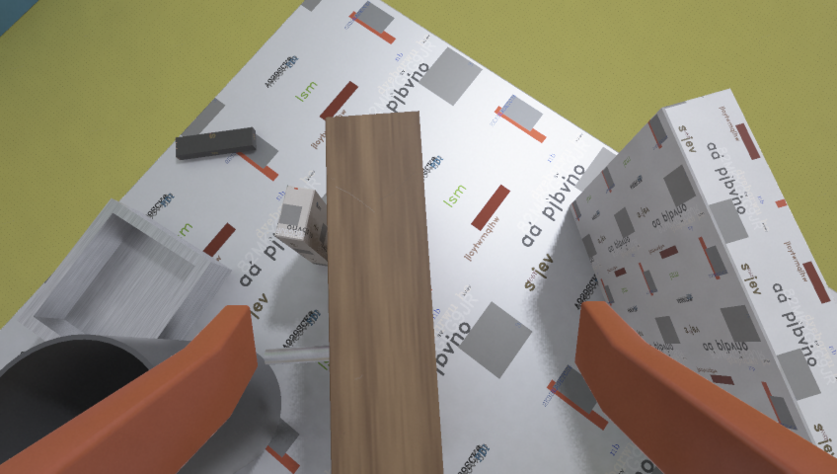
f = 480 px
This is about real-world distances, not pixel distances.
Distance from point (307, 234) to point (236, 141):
6 in
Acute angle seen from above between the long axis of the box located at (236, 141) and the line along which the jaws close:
7°
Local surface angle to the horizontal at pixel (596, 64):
0°
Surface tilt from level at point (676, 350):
90°
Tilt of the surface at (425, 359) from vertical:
90°
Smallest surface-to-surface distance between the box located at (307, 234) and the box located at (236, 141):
3 in
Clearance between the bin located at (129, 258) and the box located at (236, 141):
2 in
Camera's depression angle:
77°
